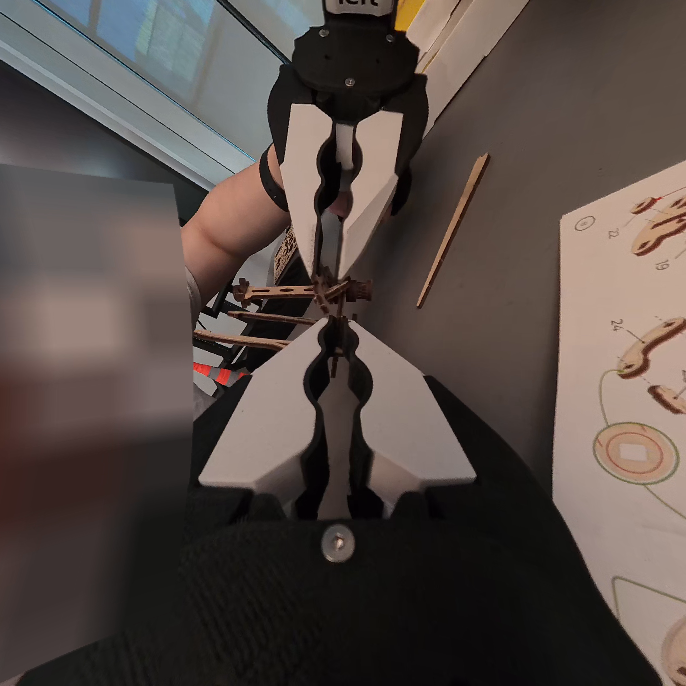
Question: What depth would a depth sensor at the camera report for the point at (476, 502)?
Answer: 6.0 centimeters

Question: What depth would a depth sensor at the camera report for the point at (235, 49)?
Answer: 209.6 centimeters

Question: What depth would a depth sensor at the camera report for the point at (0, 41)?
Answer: 168.4 centimeters

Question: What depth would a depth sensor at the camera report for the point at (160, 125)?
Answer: 224.0 centimeters

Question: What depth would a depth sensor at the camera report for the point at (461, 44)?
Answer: 22.6 centimeters

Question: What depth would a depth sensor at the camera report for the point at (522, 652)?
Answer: 3.9 centimeters

